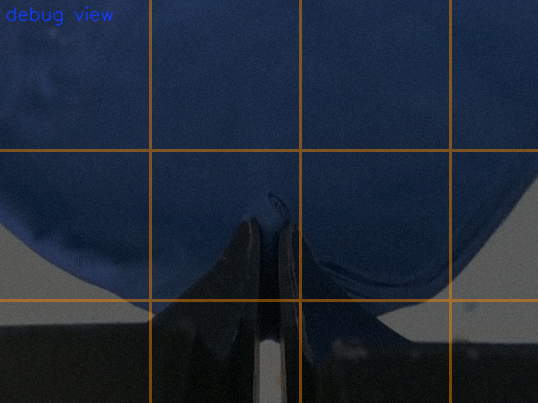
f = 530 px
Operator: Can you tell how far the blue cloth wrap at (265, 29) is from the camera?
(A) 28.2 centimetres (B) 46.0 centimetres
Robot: (A)
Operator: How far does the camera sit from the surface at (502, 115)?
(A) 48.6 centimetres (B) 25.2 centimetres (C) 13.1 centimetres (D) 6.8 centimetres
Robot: (B)
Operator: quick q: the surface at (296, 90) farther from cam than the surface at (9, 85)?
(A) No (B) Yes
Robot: (A)
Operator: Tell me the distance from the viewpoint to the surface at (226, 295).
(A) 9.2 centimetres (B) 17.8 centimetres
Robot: (A)
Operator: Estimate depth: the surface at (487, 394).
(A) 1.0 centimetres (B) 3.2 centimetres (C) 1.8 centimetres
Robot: (B)
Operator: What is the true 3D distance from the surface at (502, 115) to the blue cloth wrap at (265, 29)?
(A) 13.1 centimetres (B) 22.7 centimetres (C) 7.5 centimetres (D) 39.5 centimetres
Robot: (A)
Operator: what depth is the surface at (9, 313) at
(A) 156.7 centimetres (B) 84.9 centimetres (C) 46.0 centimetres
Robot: (C)
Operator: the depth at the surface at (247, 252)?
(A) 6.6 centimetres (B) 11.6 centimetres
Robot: (B)
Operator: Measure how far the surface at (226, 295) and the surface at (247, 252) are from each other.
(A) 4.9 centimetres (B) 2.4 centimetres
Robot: (B)
